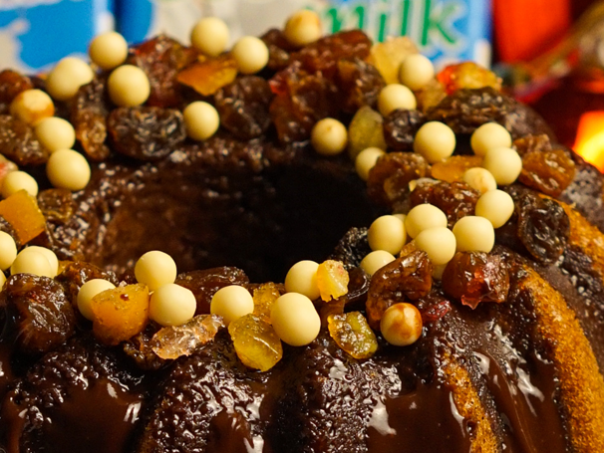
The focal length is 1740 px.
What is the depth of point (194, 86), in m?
0.318
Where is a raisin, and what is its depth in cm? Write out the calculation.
Position in the image: (147, 130)
Endpoints: (107, 128), (185, 133)
Apparent size = √((185 − 107)² + (133 − 128)²) = 78 px
True size ≈ 1.4 cm
Depth = focal length × true size / apparent size = 1740 × 1.4 / 78 = 31.2 cm
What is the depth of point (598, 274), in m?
0.296
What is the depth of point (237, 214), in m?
0.326
